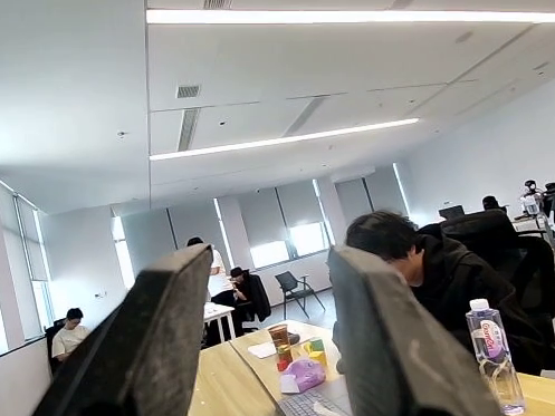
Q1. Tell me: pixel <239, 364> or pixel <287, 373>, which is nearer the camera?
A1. pixel <287, 373>

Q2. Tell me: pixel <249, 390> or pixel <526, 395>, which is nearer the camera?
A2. pixel <526, 395>

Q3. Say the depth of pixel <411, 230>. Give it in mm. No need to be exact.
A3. 1034

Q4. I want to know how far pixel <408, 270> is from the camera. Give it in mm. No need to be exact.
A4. 1013

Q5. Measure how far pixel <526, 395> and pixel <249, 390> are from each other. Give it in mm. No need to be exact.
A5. 674

